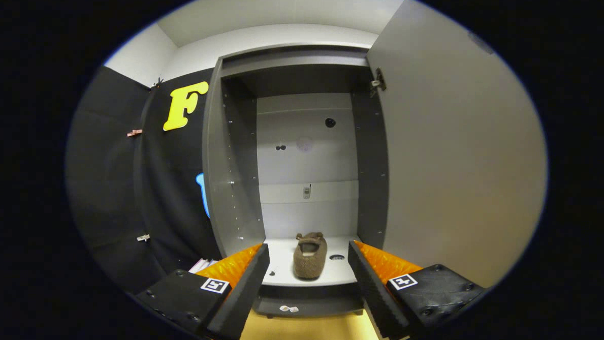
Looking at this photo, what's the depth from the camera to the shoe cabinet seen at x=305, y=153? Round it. 54cm
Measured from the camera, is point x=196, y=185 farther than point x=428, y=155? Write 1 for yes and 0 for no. 1
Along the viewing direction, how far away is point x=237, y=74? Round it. 29cm
